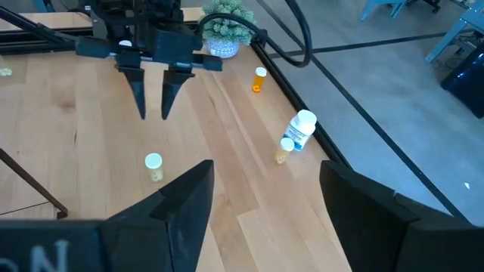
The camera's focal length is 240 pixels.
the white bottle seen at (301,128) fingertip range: 400 millimeters
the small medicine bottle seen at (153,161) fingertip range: 325 millimeters
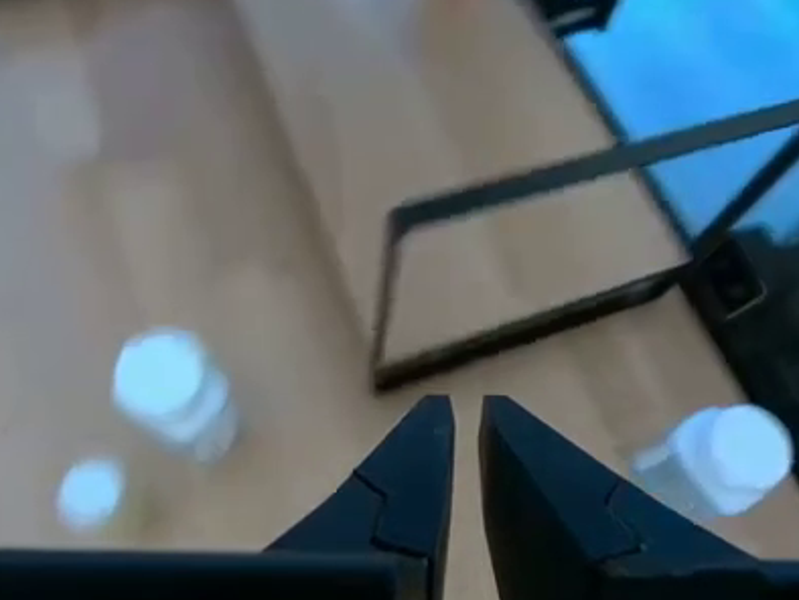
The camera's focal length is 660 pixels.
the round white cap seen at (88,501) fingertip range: 243 millimeters
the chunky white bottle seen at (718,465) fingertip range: 244 millimeters
